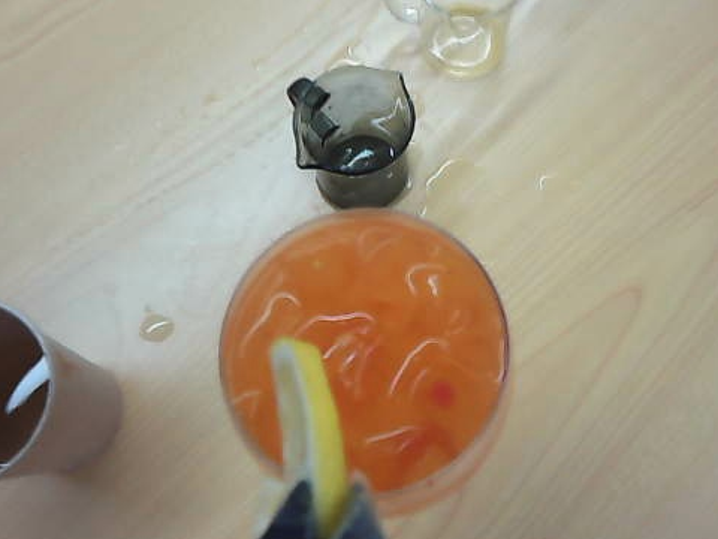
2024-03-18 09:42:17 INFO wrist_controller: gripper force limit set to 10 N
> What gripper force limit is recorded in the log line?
10 N
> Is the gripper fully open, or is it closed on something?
Closed on an object
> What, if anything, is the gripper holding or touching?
The gripper is holding a yellow slice that resembles lemon.
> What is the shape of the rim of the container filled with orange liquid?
Round
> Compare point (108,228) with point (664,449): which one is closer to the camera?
point (664,449)
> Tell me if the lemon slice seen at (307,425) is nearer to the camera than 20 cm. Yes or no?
Yes
